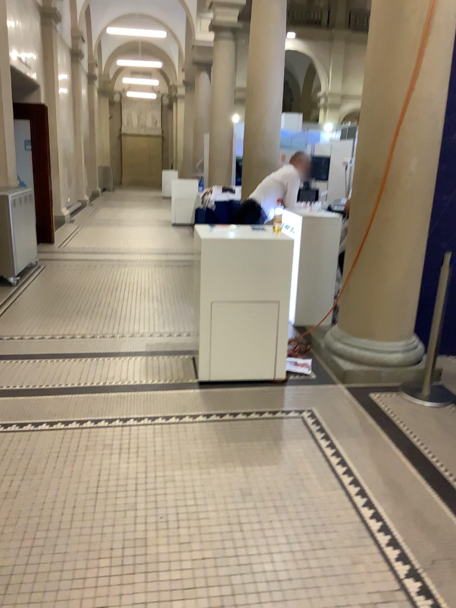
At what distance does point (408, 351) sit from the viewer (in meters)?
3.63

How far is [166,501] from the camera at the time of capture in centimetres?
223

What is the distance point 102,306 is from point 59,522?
3.05 m

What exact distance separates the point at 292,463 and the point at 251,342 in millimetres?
998

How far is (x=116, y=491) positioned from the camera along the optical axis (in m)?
2.28

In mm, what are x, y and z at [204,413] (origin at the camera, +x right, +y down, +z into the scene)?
(-136, 691, 3023)

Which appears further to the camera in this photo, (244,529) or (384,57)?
(384,57)

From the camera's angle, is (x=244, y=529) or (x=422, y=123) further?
(x=422, y=123)

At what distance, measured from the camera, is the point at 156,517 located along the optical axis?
6.98ft

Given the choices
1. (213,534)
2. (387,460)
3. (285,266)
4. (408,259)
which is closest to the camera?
(213,534)

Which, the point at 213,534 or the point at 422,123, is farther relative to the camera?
the point at 422,123

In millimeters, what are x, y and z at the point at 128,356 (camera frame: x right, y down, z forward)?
(-741, 442, 3805)

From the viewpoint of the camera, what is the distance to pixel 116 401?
3.12 m

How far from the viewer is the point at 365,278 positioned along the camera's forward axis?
349 cm

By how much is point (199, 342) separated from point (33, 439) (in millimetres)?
1146

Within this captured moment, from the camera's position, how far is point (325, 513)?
221cm

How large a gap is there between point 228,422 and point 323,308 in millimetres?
1971

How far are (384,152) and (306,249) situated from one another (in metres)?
1.42

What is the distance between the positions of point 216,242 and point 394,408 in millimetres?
1519

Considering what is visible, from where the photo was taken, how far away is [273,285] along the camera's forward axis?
10.7ft

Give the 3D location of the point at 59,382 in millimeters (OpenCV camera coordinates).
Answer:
(-1107, 561, 3350)

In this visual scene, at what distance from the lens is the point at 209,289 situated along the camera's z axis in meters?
3.20

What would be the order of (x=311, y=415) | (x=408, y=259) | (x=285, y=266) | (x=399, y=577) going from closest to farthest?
(x=399, y=577) → (x=311, y=415) → (x=285, y=266) → (x=408, y=259)
